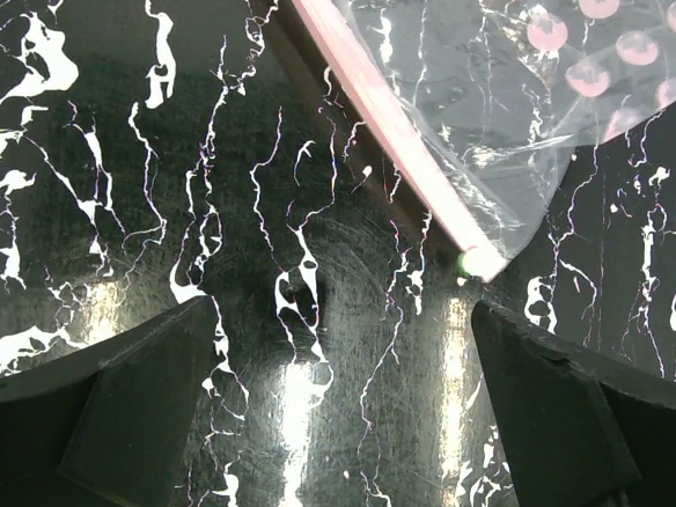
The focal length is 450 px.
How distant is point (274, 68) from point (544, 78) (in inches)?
7.35

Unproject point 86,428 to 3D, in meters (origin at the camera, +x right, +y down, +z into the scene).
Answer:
(-0.042, 0.029, 0.076)

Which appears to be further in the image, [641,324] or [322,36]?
[641,324]

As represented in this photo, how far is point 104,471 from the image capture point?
8.3cm

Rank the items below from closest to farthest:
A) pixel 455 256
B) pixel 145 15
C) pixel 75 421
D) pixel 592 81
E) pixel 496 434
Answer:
pixel 75 421 → pixel 496 434 → pixel 145 15 → pixel 455 256 → pixel 592 81

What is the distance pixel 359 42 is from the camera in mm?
248

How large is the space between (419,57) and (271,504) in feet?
0.908

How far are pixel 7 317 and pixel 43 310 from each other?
0.049ft

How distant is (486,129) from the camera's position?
0.962ft

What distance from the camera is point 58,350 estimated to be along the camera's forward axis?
221 millimetres

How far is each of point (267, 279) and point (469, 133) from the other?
15.9 cm

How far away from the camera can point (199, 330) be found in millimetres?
133

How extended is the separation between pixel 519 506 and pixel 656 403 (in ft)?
0.164

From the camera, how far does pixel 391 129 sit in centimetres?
25.1

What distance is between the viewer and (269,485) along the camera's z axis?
0.802 feet

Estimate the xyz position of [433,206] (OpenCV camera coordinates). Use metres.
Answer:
(0.055, -0.027, 0.258)

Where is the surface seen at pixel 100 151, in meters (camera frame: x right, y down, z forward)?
(-0.120, -0.052, 0.230)

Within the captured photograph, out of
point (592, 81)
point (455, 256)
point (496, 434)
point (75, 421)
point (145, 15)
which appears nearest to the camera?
point (75, 421)

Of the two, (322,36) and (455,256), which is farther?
(455,256)

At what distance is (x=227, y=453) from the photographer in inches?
9.43

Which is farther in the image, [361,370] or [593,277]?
[593,277]

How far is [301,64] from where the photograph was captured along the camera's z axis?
0.261 meters

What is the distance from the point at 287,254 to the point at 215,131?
77mm
